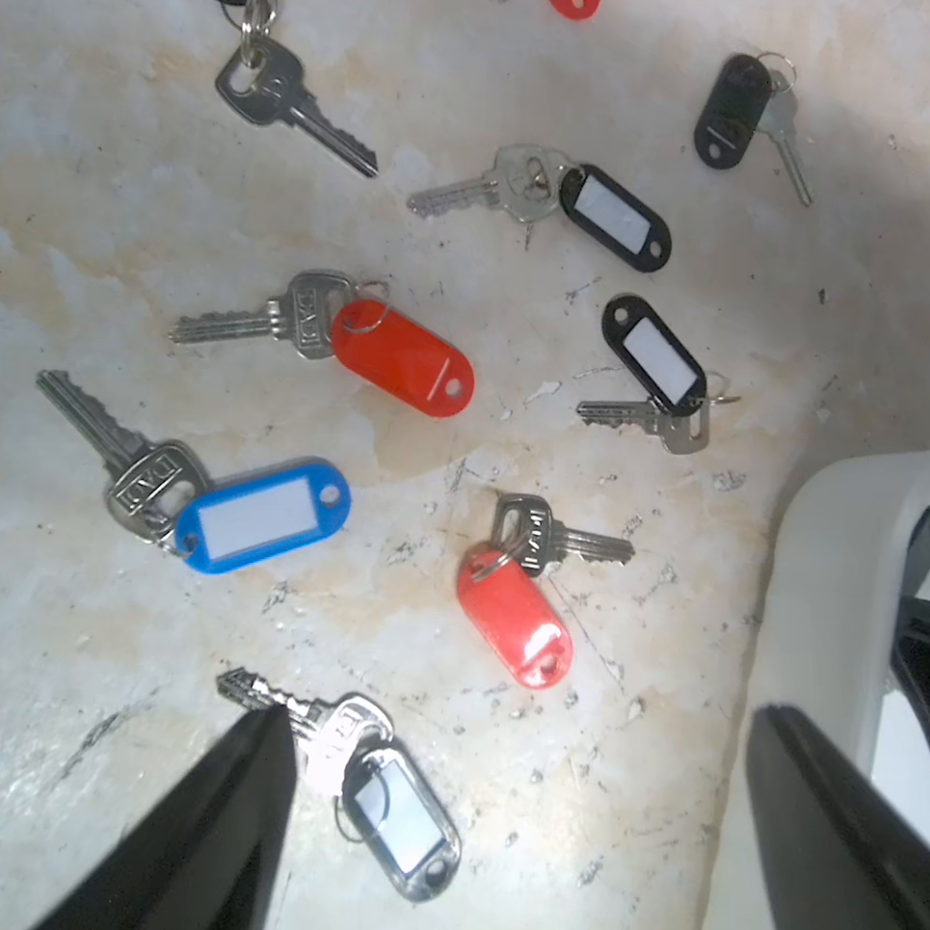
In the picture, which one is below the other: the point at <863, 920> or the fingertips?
In the picture, the point at <863, 920> is below the fingertips.
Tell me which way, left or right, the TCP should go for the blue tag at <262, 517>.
Left, no doubt.
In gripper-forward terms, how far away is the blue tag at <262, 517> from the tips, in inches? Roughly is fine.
3 in.
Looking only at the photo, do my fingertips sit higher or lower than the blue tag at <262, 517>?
The fingertips are lower in the photo.
